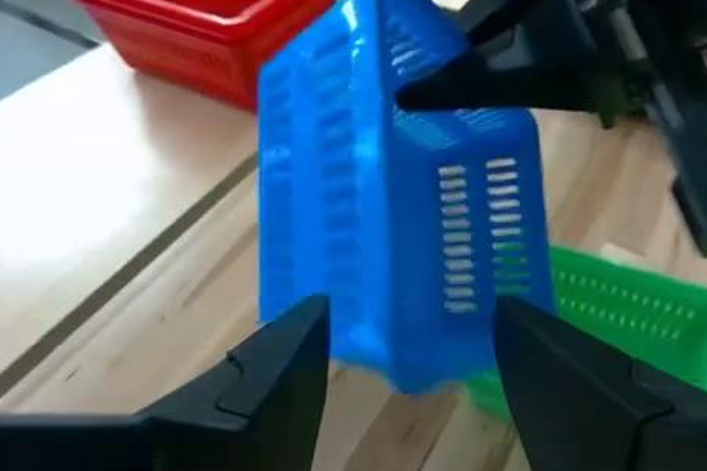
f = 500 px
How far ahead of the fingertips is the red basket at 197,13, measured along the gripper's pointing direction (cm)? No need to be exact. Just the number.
21
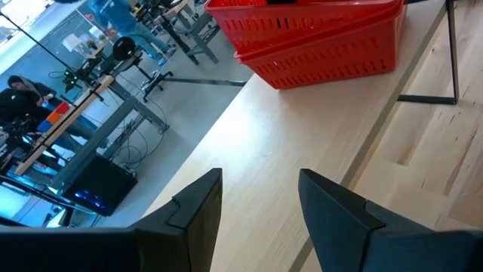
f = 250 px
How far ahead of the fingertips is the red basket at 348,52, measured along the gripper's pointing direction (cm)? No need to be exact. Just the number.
12
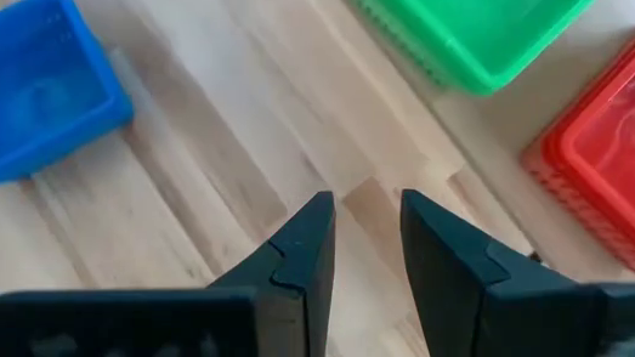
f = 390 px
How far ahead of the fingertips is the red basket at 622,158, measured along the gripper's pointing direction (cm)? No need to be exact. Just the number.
11
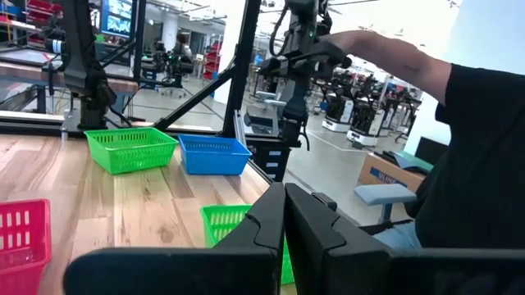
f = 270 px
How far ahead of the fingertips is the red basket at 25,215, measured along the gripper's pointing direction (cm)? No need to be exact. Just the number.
16
